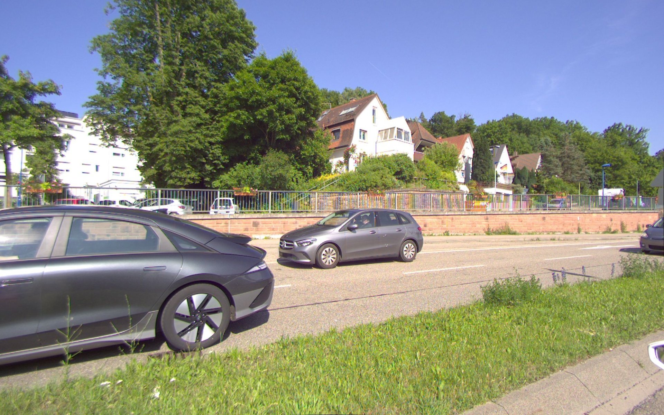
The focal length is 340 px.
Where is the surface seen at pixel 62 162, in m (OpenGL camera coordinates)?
(-35.94, 5.99, -44.96)

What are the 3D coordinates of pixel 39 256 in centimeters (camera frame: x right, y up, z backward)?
(-258, -39, -298)

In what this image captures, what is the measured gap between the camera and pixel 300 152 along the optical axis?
2904 cm

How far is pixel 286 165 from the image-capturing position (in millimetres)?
23872

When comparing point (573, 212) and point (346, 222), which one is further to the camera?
point (573, 212)

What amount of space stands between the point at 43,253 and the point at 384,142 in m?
34.4

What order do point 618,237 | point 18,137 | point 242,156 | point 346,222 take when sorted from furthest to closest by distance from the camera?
point 242,156 > point 618,237 > point 18,137 > point 346,222

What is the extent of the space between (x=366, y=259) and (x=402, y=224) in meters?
1.43

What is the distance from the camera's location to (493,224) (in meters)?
20.8

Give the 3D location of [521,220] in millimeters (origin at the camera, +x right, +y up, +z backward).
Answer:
(11933, -628, -21709)

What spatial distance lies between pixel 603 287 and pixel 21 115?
20.0 metres

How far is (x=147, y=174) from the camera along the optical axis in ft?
95.1

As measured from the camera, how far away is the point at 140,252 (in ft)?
11.3

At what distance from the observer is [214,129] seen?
92.7 ft

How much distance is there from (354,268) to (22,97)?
1437 centimetres

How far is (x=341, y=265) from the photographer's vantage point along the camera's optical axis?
8856mm

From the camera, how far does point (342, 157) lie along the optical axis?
29.1 metres

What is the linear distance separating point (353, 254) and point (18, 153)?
53860 millimetres

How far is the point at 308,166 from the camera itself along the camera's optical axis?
99.4 feet

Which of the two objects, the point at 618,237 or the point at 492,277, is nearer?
the point at 492,277

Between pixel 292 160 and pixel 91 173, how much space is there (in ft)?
114

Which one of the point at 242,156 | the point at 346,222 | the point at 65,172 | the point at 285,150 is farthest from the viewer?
the point at 65,172
